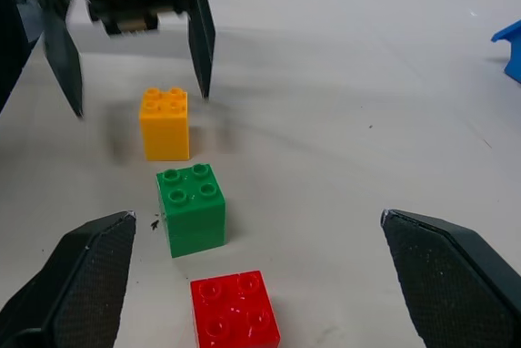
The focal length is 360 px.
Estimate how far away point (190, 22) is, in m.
0.238
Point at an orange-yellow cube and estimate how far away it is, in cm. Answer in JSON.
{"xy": [164, 109], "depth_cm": 23.4}
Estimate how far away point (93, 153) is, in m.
0.246
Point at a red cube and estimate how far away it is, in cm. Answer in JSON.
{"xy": [235, 323], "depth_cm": 13.8}
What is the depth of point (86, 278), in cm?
6.8
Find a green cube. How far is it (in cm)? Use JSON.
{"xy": [192, 205], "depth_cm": 17.7}
